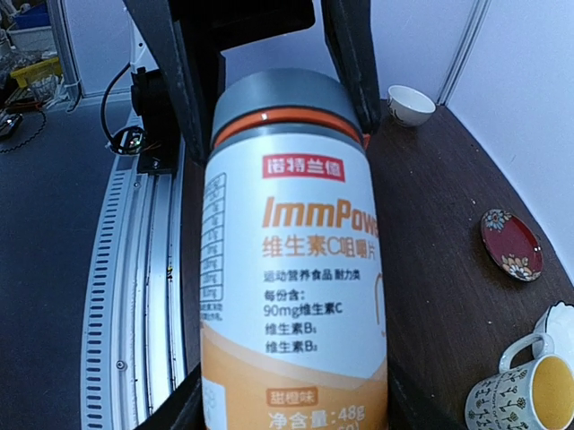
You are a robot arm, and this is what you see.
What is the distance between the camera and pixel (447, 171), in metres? 0.573
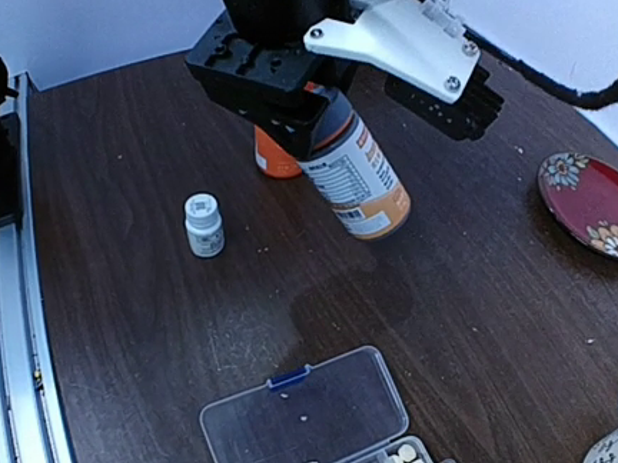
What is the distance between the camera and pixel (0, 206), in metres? 0.413
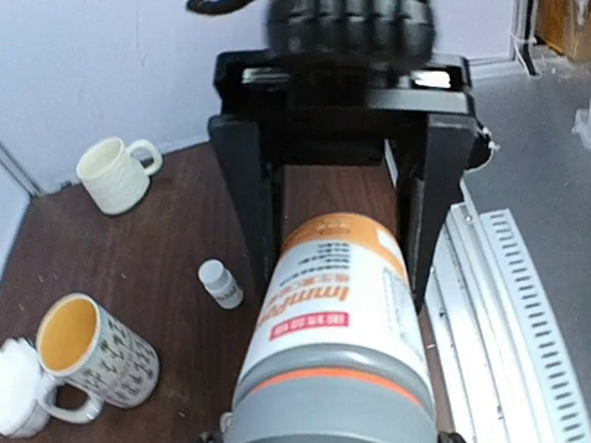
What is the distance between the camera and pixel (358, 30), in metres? 0.071
